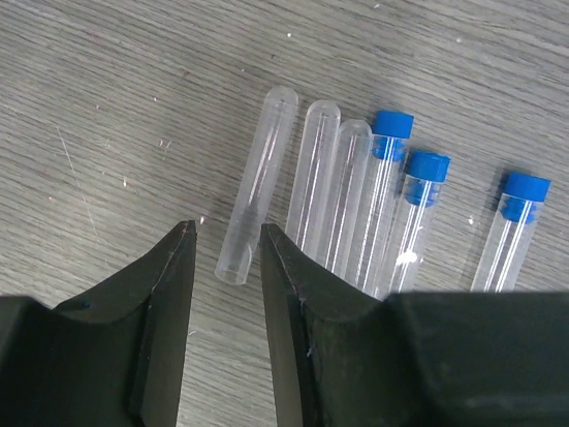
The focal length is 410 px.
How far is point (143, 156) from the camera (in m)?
0.162
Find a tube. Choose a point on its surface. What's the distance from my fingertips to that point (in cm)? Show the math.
Where the fingertips would meet: pixel (227, 232), depth ≈ 14.9 cm
Tube: pixel (278, 112), depth ≈ 15.4 cm
Ahead = object depth − fingertip depth = 15.4 − 14.9 = 0.5 cm
Right of the fingertips ≈ 1.9 cm
Down from the fingertips ≈ -4.5 cm
Distance = √(ahead² + right² + down²) = √(0.5² + 1.9² + (-4.5)²) = 4.9 cm
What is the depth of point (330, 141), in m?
0.148
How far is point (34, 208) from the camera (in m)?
0.169
